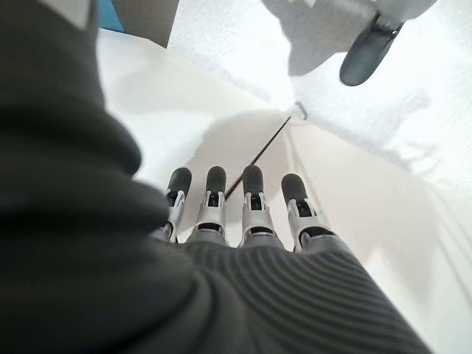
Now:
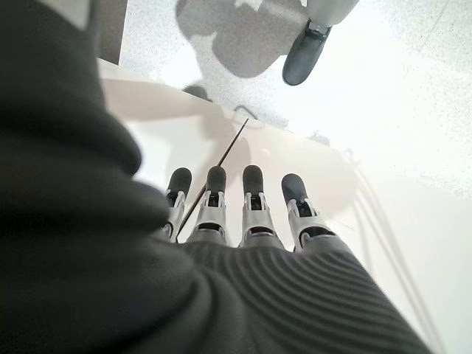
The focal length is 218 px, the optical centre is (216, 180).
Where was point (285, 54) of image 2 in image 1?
[344, 51]
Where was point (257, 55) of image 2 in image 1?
[311, 49]
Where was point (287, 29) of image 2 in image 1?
[349, 22]
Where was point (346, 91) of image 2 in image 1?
[412, 99]
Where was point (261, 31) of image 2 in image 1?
[320, 22]
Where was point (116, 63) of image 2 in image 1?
[165, 47]
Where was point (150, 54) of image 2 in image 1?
[198, 40]
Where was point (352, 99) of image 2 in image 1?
[417, 108]
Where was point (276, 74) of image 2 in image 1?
[333, 72]
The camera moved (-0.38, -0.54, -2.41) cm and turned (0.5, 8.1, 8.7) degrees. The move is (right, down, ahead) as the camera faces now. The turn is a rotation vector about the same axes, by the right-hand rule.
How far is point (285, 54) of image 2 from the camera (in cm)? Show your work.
Same point in image 1: (344, 51)
Lens distortion: small
With the camera's turn undone = (344, 51) rotated by (-0.5, -8.1, -8.7) degrees = (286, 47)
Parallax in y = 47 − 54 = -7 px, too small to triangulate
Estimated depth ≈ 50.8 cm
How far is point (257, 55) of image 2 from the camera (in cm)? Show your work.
Same point in image 1: (311, 49)
Lens distortion: small
With the camera's turn undone = (311, 49) rotated by (-0.5, -8.1, -8.7) degrees = (257, 47)
Parallax in y = 47 − 55 = -8 px, too small to triangulate
Estimated depth ≈ 51.4 cm
